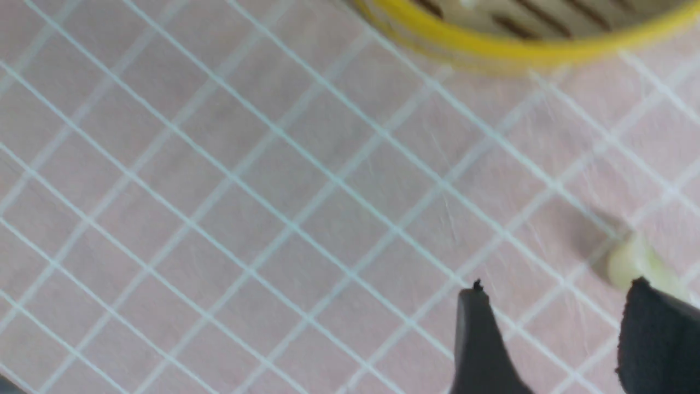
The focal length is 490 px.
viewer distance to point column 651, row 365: 96 millimetres
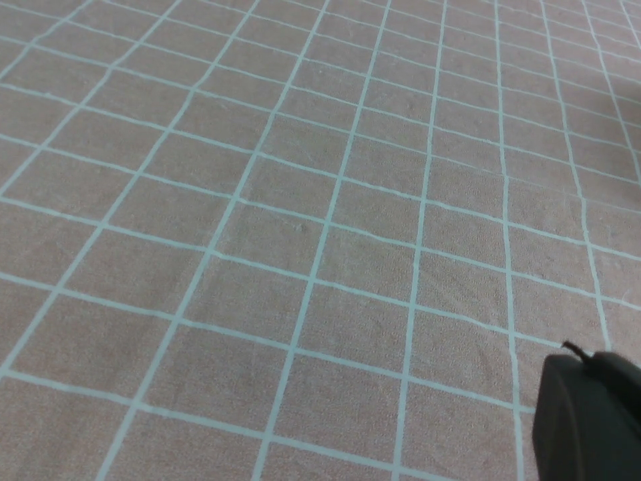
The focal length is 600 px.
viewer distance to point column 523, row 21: 562 millimetres
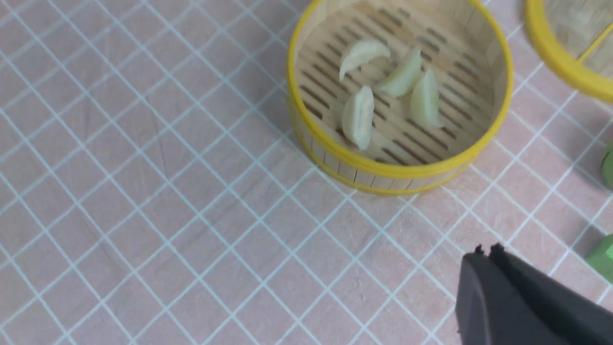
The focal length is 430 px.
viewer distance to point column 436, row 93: 441 millimetres
